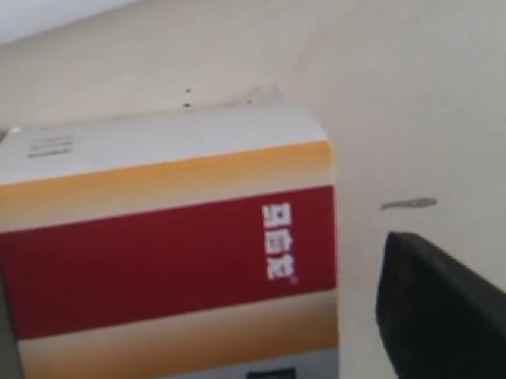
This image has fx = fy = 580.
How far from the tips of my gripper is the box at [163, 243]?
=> 0.025 meters
